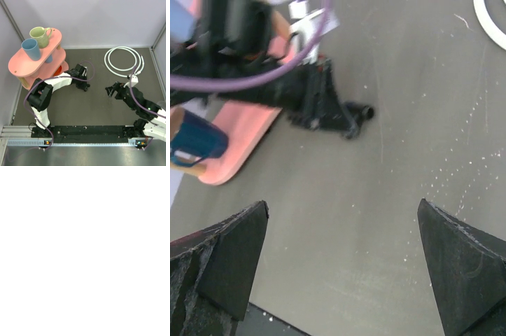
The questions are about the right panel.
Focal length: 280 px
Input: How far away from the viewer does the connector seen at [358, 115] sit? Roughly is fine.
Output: 17 in
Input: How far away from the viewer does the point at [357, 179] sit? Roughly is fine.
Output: 17 in
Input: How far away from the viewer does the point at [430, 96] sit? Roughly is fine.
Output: 16 in
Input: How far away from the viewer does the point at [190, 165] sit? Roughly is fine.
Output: 21 in
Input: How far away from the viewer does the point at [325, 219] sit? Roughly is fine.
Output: 17 in
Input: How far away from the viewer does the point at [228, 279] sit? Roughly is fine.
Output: 4 in
